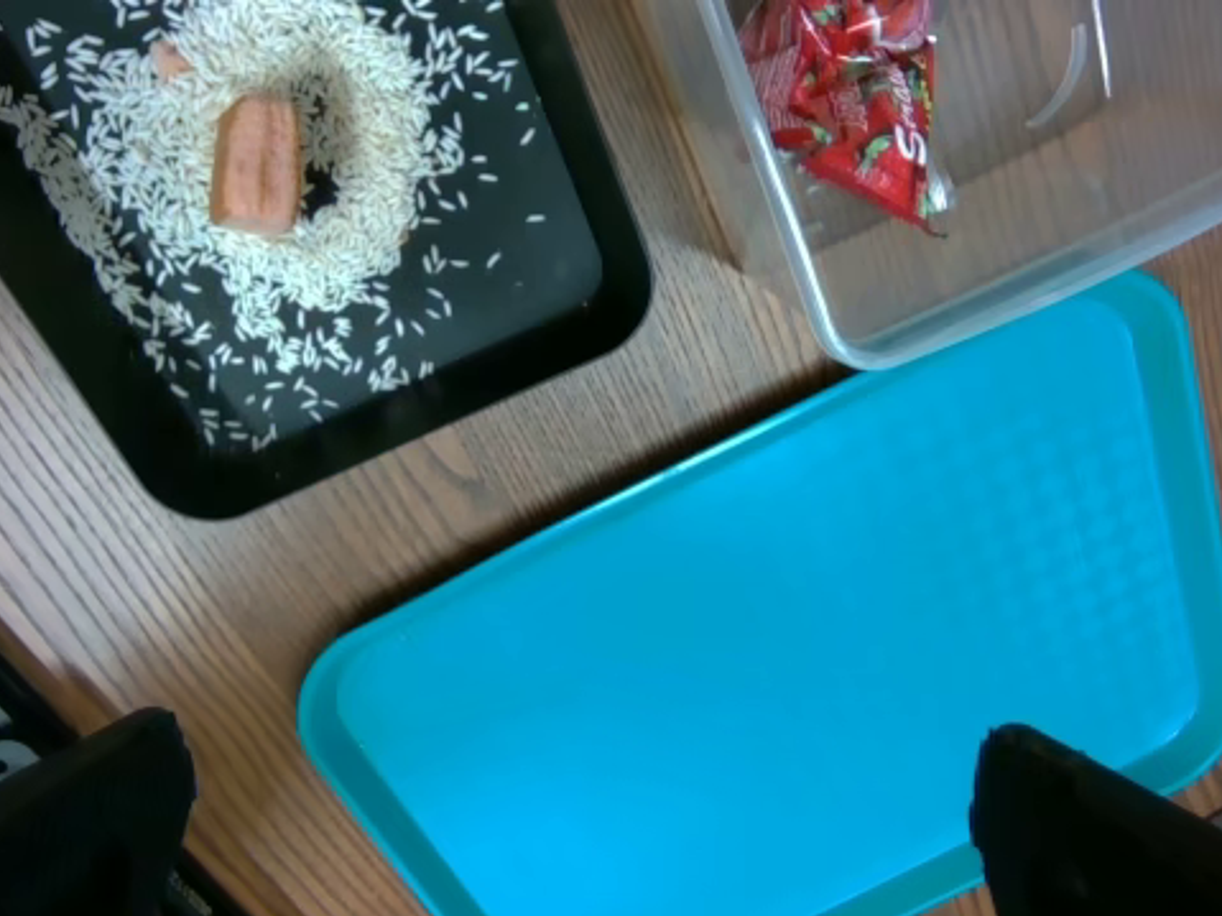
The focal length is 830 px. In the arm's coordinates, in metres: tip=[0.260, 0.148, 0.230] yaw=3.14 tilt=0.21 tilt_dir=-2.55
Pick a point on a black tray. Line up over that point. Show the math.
Black tray: at (511, 345)
Going straight down, the gripper lands at: (477, 344)
Error right in the image ≈ 0.013 m
Error up in the image ≈ -0.001 m
Image right, in the arm's axes = (cos(yaw), sin(yaw)) = (cos(3.14), sin(3.14)) = (-1.000, 0.002)
Image up, in the arm's axes = (-sin(yaw), cos(yaw)) = (-0.002, -1.000)
Move = error right × image right + error up × image up = 0.013 × (-1.000, 0.002) + (-0.001) × (-0.002, -1.000) = (-0.013, 0.001) m
Goal = tip + move = (0.260, 0.148) + (-0.013, 0.001) = (0.247, 0.149) m
Length of the move = √((-0.013)² + 0.001²) = 0.013 m
Lined up before moving (within 0.02 m)? 0.013 < 0.02, so yes
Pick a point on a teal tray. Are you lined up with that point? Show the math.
Teal tray: at (651, 728)
Going straight down, the gripper lands at: (477, 344)
Error right in the image ≈ 0.075 m
Error up in the image ≈ -0.185 m
Image right, in the arm's axes = (cos(yaw), sin(yaw)) = (cos(3.14), sin(3.14)) = (-1.000, 0.002)
Image up, in the arm's axes = (-sin(yaw), cos(yaw)) = (-0.002, -1.000)
Move = error right × image right + error up × image up = 0.075 × (-1.000, 0.002) + (-0.185) × (-0.002, -1.000) = (-0.075, 0.185) m
Goal = tip + move = (0.260, 0.148) + (-0.075, 0.185) = (0.185, 0.333) m
Length of the move = √((-0.075)² + 0.185²) = 0.200 m
Lined up (within 0.02 m)? 0.200 ≥ 0.02, so no
